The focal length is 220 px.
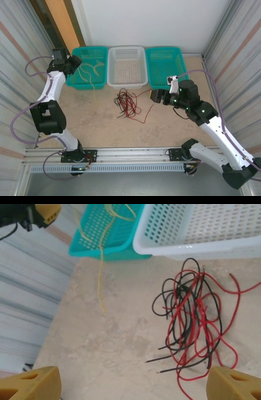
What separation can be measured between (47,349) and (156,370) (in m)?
0.436

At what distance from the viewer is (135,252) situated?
500 millimetres

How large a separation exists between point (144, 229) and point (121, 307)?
200 millimetres

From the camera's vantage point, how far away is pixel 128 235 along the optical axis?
0.636 m

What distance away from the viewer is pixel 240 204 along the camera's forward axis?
16.44 inches

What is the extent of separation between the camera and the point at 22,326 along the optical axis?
75.9 cm

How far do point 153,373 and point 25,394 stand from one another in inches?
14.87

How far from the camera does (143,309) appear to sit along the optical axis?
1.642ft

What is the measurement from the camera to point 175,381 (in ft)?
1.273

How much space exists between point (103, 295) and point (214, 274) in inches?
12.39

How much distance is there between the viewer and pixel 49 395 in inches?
3.36

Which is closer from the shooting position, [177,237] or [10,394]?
[10,394]

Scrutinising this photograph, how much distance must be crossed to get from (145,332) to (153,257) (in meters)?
0.189

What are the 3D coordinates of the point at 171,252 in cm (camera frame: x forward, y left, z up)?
(36.1, -6.8, 8.3)

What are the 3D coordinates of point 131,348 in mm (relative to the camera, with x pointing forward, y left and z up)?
(481, -2, -101)

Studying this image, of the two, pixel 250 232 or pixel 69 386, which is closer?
pixel 250 232

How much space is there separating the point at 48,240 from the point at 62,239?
0.181ft

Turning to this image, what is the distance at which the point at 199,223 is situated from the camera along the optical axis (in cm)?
46.9

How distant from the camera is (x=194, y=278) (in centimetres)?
39.3

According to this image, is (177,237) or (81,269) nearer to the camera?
(177,237)

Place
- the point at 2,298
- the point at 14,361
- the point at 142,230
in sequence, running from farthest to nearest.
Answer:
the point at 14,361, the point at 2,298, the point at 142,230

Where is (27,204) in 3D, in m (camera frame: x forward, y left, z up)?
(0.427, 0.204, 0.192)

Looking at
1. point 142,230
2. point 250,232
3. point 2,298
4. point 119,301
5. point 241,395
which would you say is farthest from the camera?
point 2,298
